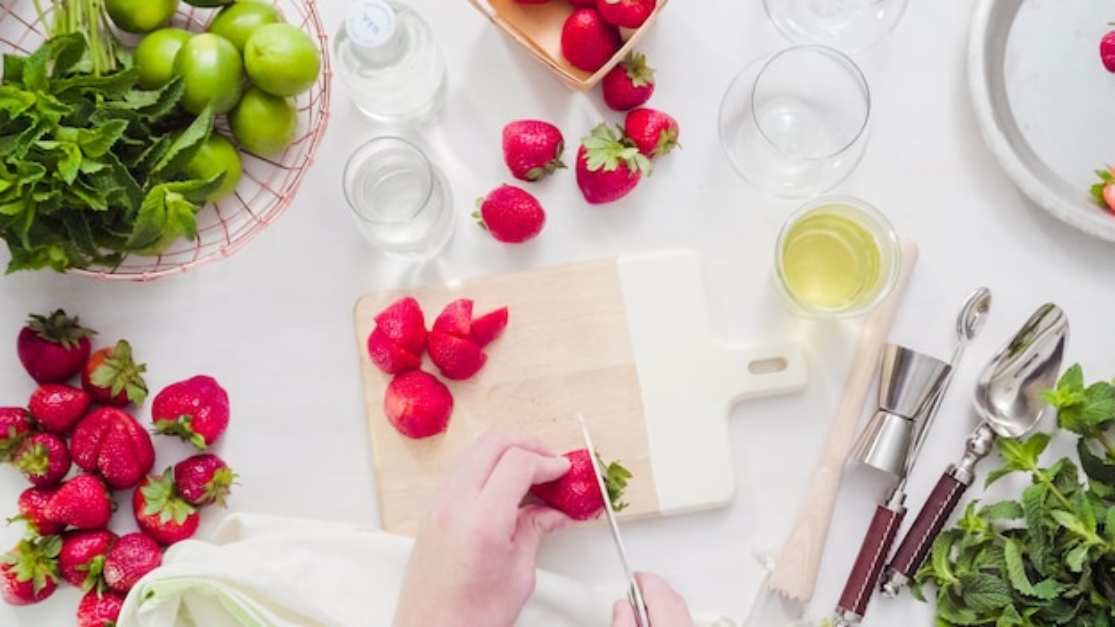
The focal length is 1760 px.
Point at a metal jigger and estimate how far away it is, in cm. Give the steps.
Location: (898, 407)
Edges: (875, 467), (919, 353)
Size in the image = sqrt((919 - 875)**2 + (467 - 353)**2) = 122 px
Physical size ~ 7.5 cm
Depth = focal length * physical size / size in the image = 1760 * 7.5 / 122 = 108.2 cm
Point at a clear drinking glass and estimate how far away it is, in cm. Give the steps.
Location: (797, 120)
Edges: (740, 173), (855, 65)
Size in the image = sqrt((855 - 740)**2 + (173 - 65)**2) = 158 px
Physical size ~ 9.9 cm
Depth = focal length * physical size / size in the image = 1760 * 9.9 / 158 = 110.3 cm
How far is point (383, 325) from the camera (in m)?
1.076
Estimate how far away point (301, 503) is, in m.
1.099
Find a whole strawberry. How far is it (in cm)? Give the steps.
Location: (583, 487)
Edges: (535, 496), (629, 478)
Size in the image = sqrt((629 - 535)**2 + (496 - 478)**2) = 96 px
Physical size ~ 5.7 cm
Depth = focal length * physical size / size in the image = 1760 * 5.7 / 96 = 104.5 cm
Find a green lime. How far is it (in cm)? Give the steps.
Location: (209, 73)
Edges: (203, 32), (218, 114)
Size in the image = sqrt((218 - 203)**2 + (114 - 32)**2) = 83 px
Physical size ~ 4.8 cm
Depth = focal length * physical size / size in the image = 1760 * 4.8 / 83 = 101.8 cm
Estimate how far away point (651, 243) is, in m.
1.108
